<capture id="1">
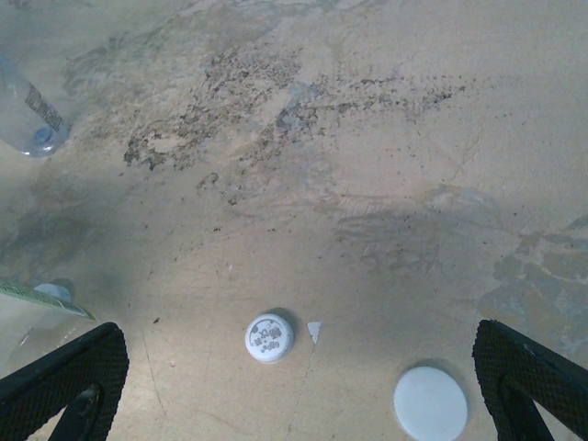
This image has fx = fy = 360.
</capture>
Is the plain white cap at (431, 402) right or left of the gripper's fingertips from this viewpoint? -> right
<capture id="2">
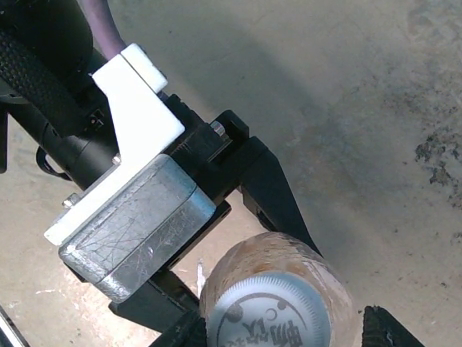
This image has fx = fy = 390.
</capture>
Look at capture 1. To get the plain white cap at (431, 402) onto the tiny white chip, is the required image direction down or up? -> up
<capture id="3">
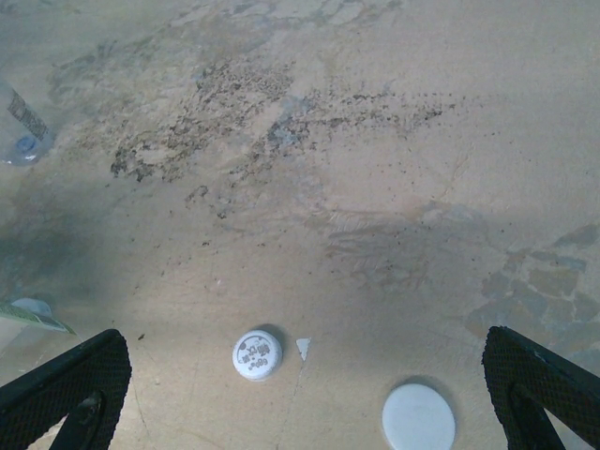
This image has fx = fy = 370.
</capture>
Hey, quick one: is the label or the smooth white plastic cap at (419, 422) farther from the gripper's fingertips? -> label
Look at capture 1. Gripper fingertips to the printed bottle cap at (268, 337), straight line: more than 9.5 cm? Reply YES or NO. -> YES.
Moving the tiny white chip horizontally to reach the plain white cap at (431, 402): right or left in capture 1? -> right
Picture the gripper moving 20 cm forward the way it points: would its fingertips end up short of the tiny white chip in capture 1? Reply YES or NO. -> NO.
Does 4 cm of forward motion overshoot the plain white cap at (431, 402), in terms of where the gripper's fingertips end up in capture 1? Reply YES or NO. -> NO.
